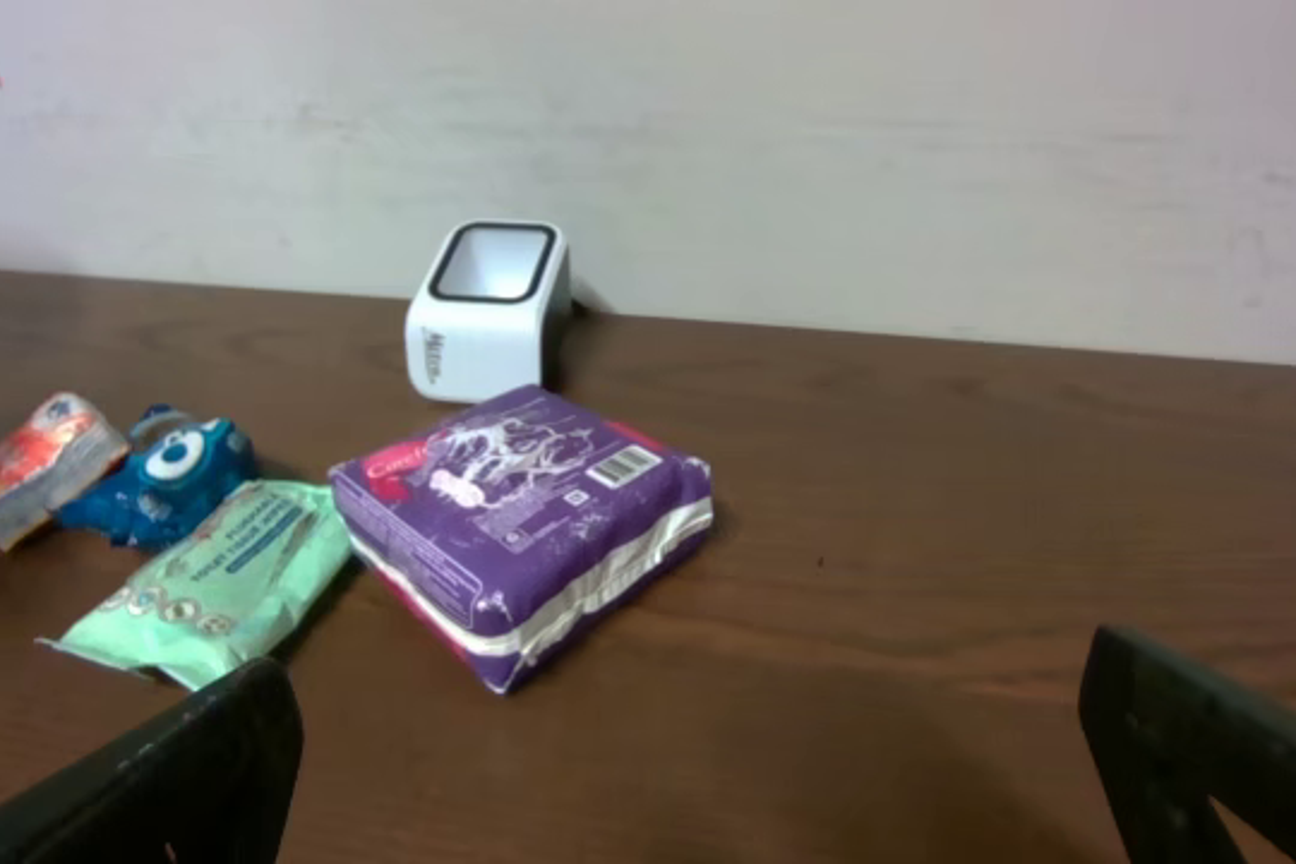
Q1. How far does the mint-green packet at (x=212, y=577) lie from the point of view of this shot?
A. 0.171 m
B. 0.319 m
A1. B

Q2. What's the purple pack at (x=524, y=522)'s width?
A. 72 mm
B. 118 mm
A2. B

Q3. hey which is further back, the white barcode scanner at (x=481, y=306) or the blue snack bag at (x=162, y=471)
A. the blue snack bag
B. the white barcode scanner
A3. B

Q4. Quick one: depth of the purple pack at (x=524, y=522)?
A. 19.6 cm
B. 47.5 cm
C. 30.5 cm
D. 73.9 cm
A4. C

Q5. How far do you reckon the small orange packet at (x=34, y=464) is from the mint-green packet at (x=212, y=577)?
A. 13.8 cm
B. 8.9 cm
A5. A

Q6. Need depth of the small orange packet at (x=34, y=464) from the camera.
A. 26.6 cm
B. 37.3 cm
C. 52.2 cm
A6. B

